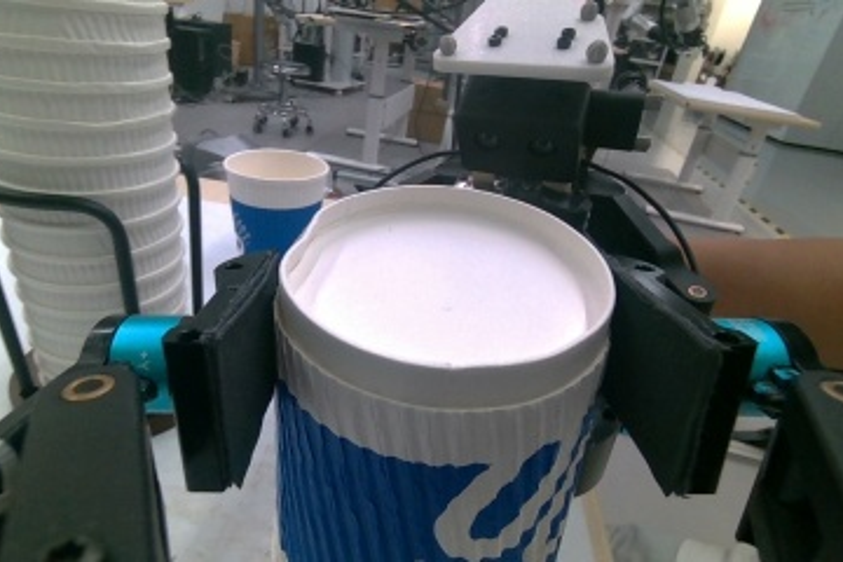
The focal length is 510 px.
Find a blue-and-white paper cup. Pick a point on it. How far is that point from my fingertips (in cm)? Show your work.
Where the fingertips would meet: at (433, 308), depth ≈ 11.2 cm
Blue-and-white paper cup: at (446, 298), depth ≈ 9.1 cm
Forward = object depth − fingertip depth = 9.1 − 11.2 = -2.1 cm
Right of the fingertips ≈ 0.0 cm
Down from the fingertips ≈ -0.3 cm
Straight-line distance = √(forward² + right² + down²) = √((-2.1)² + 0.0² + (-0.3)²) = 2.1 cm
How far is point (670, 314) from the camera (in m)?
0.079
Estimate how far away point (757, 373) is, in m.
0.075
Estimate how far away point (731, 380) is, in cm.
6.8
